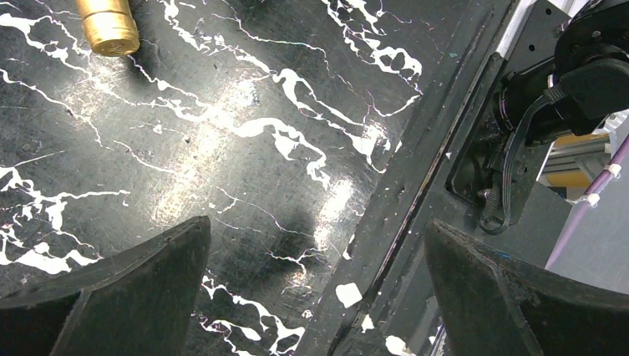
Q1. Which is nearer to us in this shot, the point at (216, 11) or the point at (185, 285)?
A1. I'd say the point at (185, 285).

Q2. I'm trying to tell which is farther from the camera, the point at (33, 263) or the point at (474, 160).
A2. The point at (474, 160) is farther.

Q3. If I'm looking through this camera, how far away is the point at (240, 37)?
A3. About 27.5 cm.

